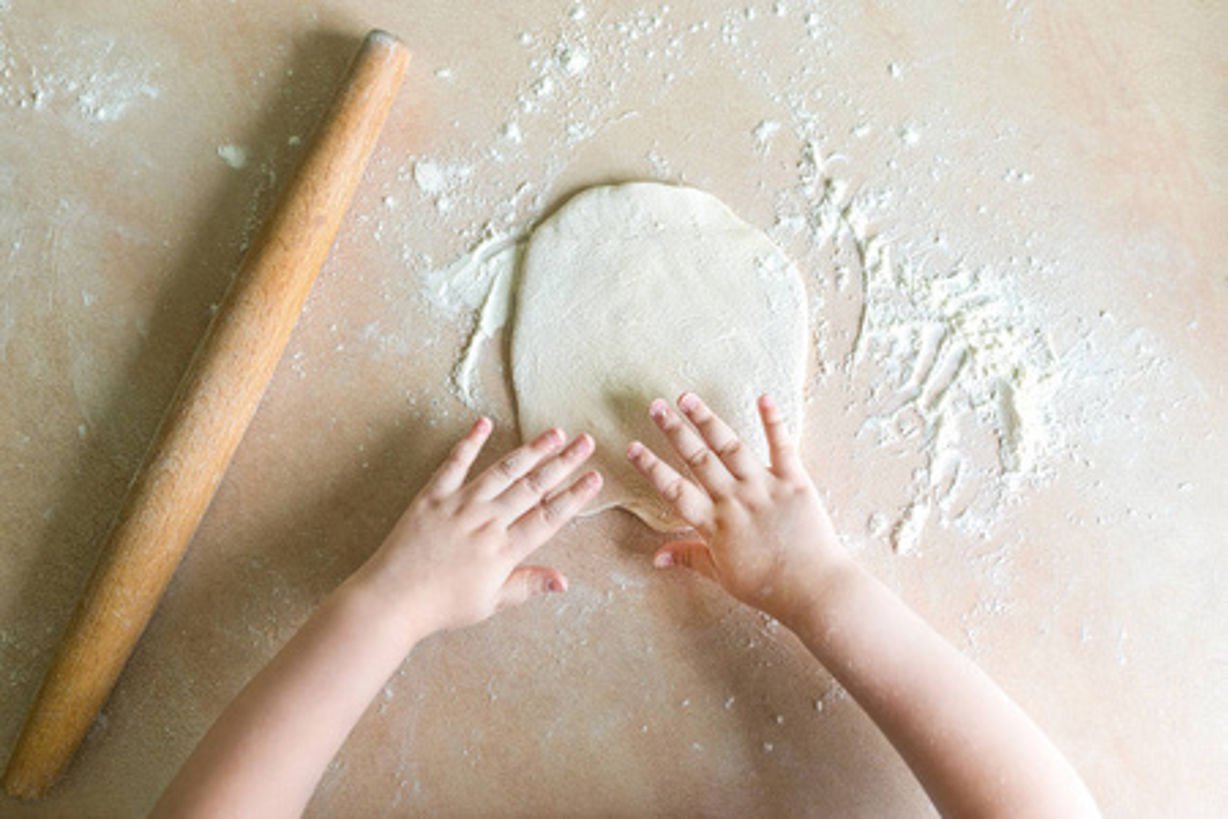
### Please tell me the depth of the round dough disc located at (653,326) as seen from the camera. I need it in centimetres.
53.7 centimetres

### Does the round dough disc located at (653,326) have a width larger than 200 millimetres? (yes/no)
no

